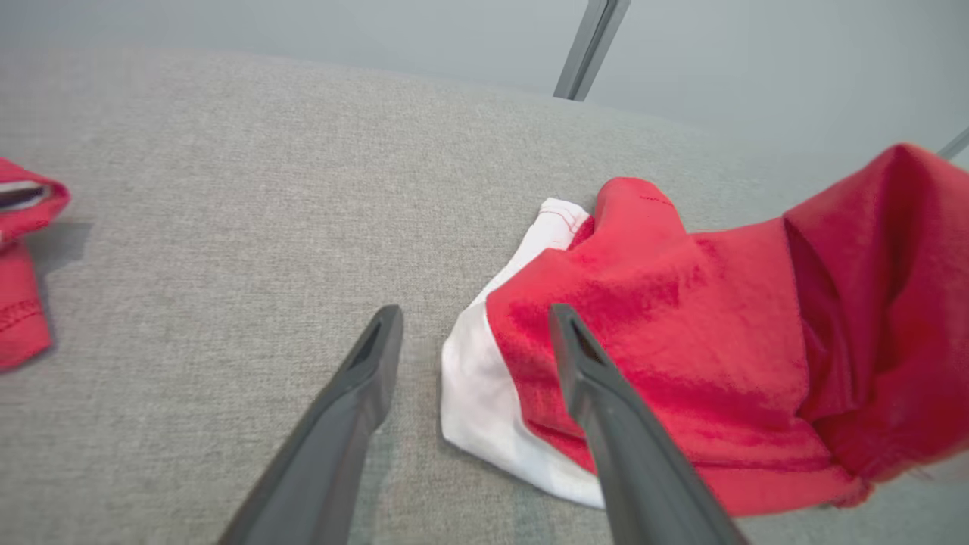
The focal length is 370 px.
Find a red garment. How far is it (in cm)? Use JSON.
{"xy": [778, 326], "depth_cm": 13.2}
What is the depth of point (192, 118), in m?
0.207
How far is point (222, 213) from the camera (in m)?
0.167
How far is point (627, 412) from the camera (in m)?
0.071
